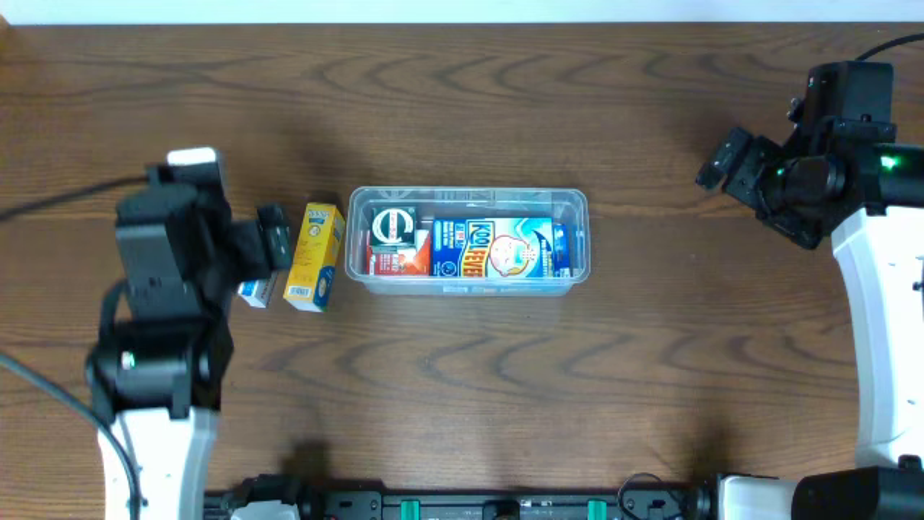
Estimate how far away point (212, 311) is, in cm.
51.4
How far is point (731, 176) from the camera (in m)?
0.652
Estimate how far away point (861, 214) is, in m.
0.464
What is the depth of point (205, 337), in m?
0.469
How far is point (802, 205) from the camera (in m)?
0.577
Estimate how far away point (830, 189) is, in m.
0.488
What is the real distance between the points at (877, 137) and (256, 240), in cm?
53.1
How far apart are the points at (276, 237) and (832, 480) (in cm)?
49.3
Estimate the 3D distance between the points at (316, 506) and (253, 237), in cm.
33.0
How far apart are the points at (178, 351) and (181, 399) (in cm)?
3.2
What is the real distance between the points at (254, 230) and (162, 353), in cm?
17.7
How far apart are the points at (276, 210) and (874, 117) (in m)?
0.516
